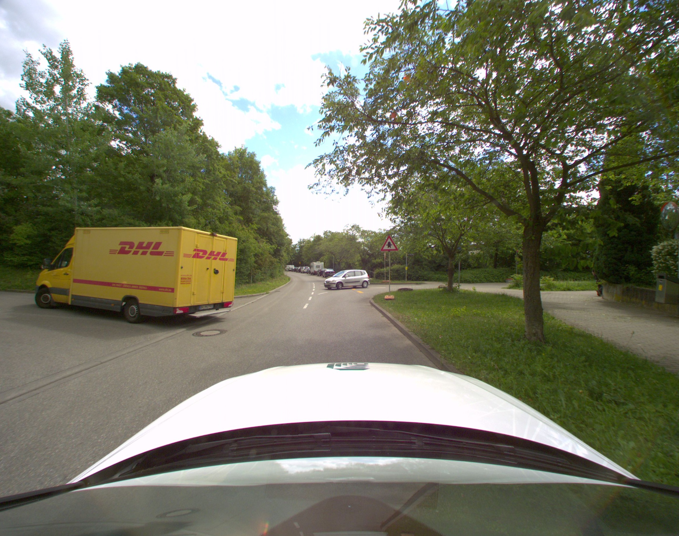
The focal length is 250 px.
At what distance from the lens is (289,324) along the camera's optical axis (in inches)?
286

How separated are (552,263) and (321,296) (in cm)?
2508

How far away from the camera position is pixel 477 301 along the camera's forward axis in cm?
1068

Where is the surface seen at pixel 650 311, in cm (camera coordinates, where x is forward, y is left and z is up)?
(803, -968, -139)

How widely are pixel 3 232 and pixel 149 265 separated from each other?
1384cm

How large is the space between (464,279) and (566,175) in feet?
72.4

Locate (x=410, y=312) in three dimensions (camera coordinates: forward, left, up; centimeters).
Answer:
(813, -213, -144)

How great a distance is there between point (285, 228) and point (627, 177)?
99.6 ft

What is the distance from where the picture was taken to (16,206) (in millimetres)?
13060

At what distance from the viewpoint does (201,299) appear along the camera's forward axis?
23.2 feet

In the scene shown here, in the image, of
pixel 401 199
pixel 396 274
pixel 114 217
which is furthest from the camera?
pixel 396 274

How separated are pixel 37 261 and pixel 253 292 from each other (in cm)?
1004

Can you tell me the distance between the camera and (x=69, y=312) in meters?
8.23

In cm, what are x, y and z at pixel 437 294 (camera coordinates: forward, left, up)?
(1283, -472, -142)

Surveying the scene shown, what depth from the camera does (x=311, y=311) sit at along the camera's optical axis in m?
9.48

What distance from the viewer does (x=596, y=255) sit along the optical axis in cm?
1123

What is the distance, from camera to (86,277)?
7.89 meters

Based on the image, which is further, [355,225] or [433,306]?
[355,225]

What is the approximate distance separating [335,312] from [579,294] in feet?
42.4

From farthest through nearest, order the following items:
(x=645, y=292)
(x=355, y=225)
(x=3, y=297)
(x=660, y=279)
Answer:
(x=355, y=225), (x=3, y=297), (x=645, y=292), (x=660, y=279)

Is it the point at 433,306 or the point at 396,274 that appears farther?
the point at 396,274

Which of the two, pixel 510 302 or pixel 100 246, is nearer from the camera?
pixel 100 246

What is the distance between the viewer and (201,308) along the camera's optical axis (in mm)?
7139
